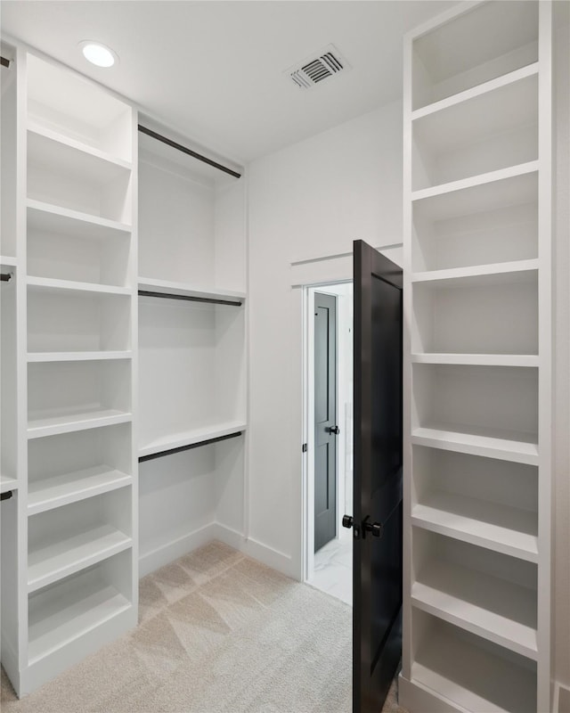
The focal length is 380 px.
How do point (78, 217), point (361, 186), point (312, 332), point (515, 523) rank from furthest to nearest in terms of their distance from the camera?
point (312, 332) → point (361, 186) → point (78, 217) → point (515, 523)

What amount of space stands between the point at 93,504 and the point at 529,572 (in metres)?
2.39

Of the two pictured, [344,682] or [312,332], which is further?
[312,332]

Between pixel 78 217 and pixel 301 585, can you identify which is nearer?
pixel 78 217

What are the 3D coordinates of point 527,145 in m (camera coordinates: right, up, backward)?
(1.07, 0.93, -1.67)

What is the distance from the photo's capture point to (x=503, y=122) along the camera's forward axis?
1669 millimetres

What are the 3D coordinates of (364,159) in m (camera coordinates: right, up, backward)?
(0.48, 1.18, -2.29)

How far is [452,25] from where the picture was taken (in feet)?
5.20

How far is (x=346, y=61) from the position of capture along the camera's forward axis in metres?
1.84

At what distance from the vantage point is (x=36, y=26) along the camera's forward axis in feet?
5.34

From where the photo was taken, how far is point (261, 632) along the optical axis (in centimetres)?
214

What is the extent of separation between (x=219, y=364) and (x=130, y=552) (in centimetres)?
147

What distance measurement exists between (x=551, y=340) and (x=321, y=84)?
1696 mm

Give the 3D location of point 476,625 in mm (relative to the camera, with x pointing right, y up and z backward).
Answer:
(749, -1048, -1485)

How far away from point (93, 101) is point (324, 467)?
9.58 feet

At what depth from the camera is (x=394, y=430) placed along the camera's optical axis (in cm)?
180

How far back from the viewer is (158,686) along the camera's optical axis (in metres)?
1.80

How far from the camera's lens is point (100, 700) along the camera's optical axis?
1727 mm

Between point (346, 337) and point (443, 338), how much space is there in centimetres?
169

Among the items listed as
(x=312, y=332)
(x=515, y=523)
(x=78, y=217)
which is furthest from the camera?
(x=312, y=332)

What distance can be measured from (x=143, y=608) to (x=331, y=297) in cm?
261

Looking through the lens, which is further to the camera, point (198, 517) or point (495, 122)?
point (198, 517)

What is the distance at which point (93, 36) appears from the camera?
5.56ft
